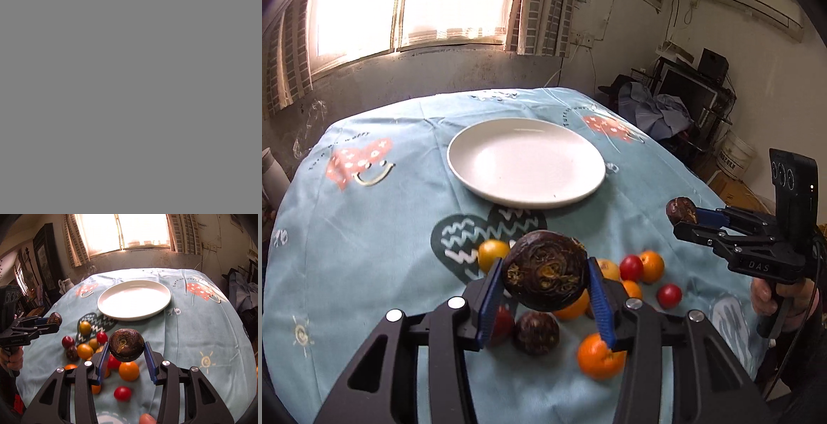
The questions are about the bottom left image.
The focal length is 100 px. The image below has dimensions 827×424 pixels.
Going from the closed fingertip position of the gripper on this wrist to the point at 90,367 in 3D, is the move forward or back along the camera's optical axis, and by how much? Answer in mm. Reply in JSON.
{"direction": "back", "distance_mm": 57}

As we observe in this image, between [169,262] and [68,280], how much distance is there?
45.85 inches

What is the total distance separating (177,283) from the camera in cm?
37.4

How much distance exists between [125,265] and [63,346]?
3.682 feet

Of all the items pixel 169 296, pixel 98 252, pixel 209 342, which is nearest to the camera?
pixel 209 342

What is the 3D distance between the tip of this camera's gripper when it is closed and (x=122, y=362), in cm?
6.1

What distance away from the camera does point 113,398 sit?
0.139 meters

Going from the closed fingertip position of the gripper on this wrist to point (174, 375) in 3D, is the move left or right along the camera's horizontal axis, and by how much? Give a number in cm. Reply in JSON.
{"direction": "right", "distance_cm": 3.4}

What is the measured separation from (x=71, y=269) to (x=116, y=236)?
90.4 cm

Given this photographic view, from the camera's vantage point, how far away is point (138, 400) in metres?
0.129

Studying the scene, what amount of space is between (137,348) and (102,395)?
0.441 ft

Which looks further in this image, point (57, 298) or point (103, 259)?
point (57, 298)

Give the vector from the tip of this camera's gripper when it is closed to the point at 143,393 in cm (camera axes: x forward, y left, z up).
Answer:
(0.6, -2.6, -9.2)

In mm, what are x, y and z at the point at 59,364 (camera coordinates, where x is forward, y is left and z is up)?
(206, 187, -125)

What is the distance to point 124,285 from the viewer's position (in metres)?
0.423

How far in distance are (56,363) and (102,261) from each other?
4.063 ft

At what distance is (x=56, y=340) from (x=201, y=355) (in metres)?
0.418

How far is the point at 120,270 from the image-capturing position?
0.667 metres

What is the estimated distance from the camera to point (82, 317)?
0.338 metres

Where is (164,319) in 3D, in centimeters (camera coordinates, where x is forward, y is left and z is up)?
(24.9, -9.5, 0.0)

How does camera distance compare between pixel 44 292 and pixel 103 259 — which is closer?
pixel 103 259

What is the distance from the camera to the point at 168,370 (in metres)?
0.067

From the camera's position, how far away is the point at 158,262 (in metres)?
0.945

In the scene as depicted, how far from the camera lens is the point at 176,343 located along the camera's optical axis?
7.68 inches

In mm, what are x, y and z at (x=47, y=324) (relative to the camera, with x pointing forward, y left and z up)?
(136, 145, -10)

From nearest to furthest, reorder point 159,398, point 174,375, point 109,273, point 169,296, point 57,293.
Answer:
point 174,375, point 159,398, point 169,296, point 109,273, point 57,293
